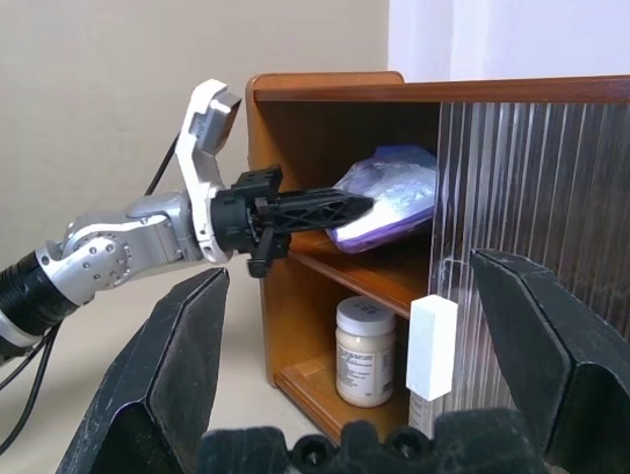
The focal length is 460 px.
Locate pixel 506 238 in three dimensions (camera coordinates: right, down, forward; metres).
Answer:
(0.097, 0.001, 0.237)

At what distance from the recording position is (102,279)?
1.013 ft

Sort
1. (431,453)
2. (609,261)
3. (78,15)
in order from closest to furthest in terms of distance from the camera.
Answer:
1. (431,453)
2. (609,261)
3. (78,15)

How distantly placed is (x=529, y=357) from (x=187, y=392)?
60 mm

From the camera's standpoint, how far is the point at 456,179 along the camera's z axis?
251 millimetres

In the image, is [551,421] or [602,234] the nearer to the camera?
[551,421]

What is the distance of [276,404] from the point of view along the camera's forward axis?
437mm

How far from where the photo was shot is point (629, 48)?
618 millimetres

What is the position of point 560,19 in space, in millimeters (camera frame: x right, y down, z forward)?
(362, -321, 685)

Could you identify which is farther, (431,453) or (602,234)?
(602,234)

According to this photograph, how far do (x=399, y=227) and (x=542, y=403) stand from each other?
26.6 cm

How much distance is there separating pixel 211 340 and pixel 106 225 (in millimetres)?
245

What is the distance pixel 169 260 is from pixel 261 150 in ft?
0.409

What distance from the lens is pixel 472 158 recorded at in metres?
0.242

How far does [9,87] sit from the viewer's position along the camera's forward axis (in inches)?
25.61

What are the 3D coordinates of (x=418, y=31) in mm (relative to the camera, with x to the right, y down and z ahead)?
(194, -386, 867)

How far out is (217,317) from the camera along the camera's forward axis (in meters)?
0.101

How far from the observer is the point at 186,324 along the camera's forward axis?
82 mm

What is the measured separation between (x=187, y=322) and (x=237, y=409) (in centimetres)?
37.7

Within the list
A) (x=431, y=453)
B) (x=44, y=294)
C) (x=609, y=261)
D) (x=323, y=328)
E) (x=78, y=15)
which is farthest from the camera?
(x=78, y=15)

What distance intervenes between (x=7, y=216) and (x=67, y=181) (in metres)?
0.104

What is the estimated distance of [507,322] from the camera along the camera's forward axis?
90mm

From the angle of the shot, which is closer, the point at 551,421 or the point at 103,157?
the point at 551,421
